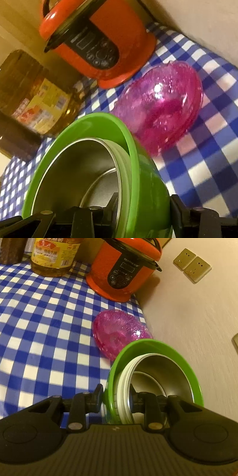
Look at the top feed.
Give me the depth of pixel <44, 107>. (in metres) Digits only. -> 0.573
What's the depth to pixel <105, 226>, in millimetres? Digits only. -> 90
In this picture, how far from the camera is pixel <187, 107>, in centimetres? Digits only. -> 29.4
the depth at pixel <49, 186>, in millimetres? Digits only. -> 173
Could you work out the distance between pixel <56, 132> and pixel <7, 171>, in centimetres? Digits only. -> 42.0
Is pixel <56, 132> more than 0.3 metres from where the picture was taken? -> Yep
